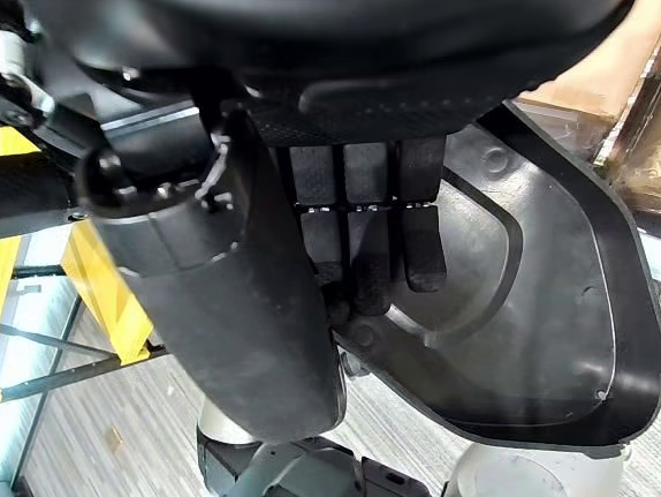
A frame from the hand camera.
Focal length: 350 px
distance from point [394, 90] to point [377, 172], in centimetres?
5 cm.
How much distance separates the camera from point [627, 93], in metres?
0.32 m.
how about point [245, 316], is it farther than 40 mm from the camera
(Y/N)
Y.
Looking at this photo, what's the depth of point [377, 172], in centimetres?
11 cm.
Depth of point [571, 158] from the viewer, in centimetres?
14 cm.
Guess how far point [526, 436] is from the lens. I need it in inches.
5 in.
